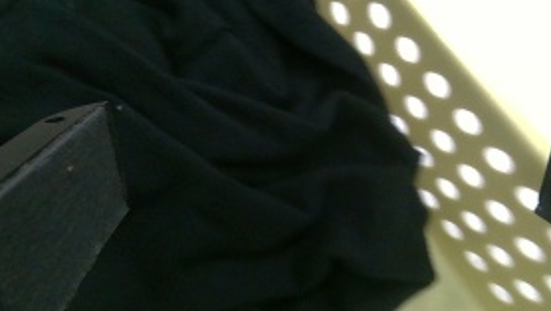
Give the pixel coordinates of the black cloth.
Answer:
(211, 161)

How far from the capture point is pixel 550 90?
0.220m

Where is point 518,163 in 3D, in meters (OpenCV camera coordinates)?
(0.072, 0.002, 0.123)

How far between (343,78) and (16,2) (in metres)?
0.117

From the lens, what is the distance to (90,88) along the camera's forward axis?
0.149 meters

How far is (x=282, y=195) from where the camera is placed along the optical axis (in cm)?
14.5

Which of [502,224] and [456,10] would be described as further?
[456,10]

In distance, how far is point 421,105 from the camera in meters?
0.146

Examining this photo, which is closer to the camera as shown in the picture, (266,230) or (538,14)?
(266,230)

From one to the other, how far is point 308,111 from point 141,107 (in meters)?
0.056

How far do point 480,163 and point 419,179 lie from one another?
3.5 centimetres

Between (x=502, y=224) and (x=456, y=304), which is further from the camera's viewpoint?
(x=456, y=304)

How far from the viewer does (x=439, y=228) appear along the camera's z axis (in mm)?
175

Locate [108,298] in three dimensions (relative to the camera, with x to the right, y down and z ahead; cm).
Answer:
(-5.4, 4.7, 14.3)

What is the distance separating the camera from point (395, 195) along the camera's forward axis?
0.495 feet

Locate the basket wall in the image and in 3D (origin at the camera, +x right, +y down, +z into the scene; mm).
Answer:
(466, 151), at (63, -1, 138)

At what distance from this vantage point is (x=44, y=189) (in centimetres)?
6.6

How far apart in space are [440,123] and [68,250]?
0.117m

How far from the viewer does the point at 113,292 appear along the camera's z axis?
0.469ft
